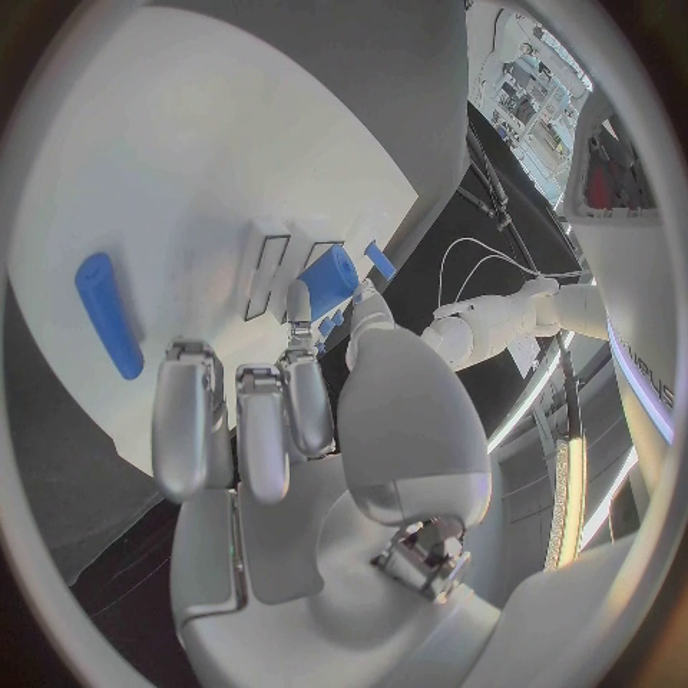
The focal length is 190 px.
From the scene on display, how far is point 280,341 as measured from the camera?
225mm

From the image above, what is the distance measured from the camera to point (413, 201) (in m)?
0.253

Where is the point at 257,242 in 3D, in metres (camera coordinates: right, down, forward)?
(-0.042, -0.042, 0.091)

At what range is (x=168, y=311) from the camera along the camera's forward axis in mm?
75

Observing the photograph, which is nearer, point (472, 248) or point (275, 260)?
point (275, 260)

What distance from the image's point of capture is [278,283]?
0.123 meters

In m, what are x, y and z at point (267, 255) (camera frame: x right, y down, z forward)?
(-0.038, -0.038, 0.098)

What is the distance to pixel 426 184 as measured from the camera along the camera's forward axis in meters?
0.243

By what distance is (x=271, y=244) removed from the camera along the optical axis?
0.307 ft

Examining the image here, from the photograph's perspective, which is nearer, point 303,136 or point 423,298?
point 303,136

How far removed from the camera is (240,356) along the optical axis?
6.55 inches

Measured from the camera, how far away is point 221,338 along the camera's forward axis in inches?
5.03

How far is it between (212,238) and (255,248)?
0.024 m

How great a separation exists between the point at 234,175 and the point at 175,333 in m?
0.075

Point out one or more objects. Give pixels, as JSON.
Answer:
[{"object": "blue peg", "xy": [108, 314]}]

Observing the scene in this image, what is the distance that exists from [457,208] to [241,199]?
2.356 feet

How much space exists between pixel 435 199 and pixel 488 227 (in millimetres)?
343

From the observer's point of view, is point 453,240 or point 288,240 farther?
point 453,240
